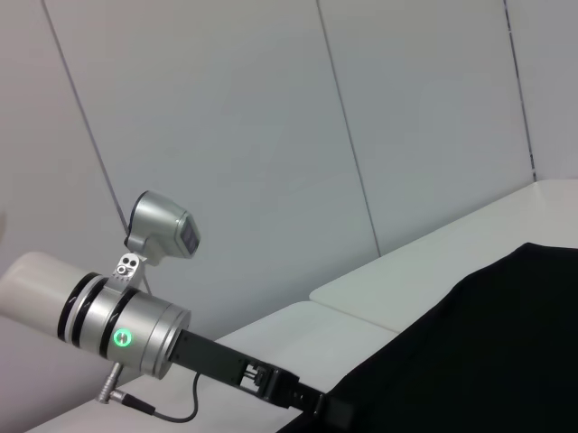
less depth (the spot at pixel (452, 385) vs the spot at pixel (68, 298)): The spot at pixel (68, 298)
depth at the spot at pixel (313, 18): 85 centimetres
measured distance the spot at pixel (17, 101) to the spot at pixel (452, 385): 61 centimetres
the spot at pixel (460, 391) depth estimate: 51 centimetres
